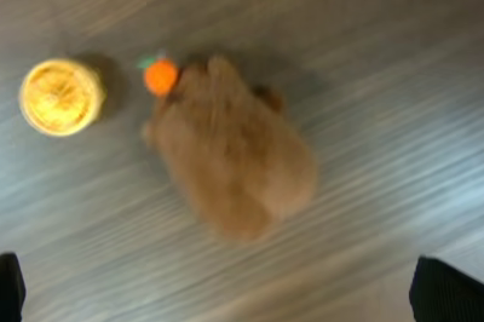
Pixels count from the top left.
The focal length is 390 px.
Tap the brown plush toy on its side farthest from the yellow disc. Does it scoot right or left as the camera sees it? Left.
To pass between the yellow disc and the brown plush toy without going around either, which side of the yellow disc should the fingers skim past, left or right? Right.
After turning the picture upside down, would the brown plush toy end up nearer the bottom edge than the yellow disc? No.
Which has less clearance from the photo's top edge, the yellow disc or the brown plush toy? The yellow disc.
